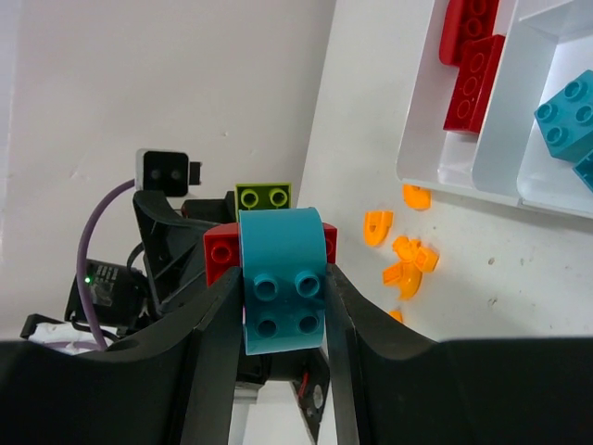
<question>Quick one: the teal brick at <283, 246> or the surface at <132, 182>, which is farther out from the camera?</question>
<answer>surface at <132, 182></answer>
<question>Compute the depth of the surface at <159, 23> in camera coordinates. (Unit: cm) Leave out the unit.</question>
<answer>68.5</answer>
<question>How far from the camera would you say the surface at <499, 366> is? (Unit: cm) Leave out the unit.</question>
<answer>3.2</answer>
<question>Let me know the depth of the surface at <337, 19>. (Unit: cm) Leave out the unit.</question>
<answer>66.5</answer>
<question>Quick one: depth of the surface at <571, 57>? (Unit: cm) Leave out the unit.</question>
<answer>20.7</answer>
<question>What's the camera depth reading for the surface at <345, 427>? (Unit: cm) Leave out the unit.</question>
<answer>8.3</answer>
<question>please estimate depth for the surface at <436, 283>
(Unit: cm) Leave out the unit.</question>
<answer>30.0</answer>
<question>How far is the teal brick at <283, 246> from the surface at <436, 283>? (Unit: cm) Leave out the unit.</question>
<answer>20.5</answer>
